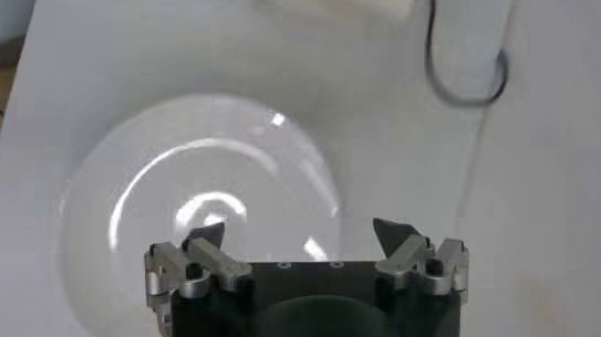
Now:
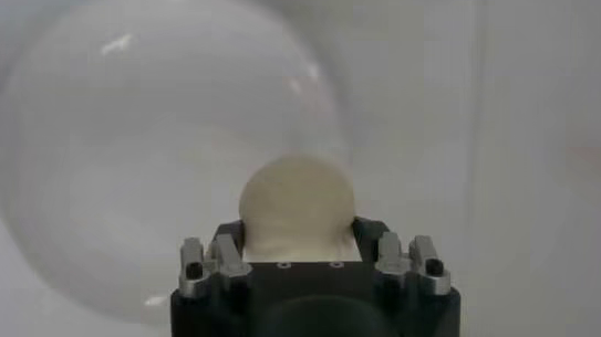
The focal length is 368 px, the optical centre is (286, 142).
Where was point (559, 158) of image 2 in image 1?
[546, 285]
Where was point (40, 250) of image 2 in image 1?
[86, 273]
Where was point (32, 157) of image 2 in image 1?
[99, 194]
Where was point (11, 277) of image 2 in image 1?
[57, 291]
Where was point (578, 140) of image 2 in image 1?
[566, 275]
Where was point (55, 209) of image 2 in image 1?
[107, 241]
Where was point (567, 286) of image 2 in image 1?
out of view
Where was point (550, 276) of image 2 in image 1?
out of view
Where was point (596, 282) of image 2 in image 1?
out of view
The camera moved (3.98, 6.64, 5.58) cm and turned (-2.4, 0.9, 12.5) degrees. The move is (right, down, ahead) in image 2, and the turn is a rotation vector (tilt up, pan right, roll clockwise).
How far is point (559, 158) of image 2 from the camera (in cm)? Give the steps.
Same point in image 1: (546, 285)
Lens distortion: small
Without the rotation = (546, 285) rotated by (2.4, -0.9, -12.5) degrees = (557, 209)
Shift in y = 209 − 158 = 51 px
Pixels from centre = 209 − 142 = 67 px
Depth = (focal length × move down − pixels from centre × move ahead) ÷ shift = (368 × 6.64 − 67 × 5.58) ÷ 51 = (2443.52 − 373.86) ÷ 51 = 2069.66 ÷ 51 = 40.6 cm
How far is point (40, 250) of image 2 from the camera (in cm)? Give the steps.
Same point in image 1: (86, 273)
Lens distortion: small
Without the rotation = (86, 273) rotated by (2.4, -0.9, -12.5) degrees = (113, 297)
Shift in x = 113 − 40 = 73 px
Pixels from centre = 113 − 286 = -173 px
Depth = (focal length × move right − pixels from centre × move ahead) ÷ shift = (368 × 3.98 − (-173) × 5.58) ÷ 73 = (1464.64 − (-965.34)) ÷ 73 = 2429.98 ÷ 73 = 33.3 cm
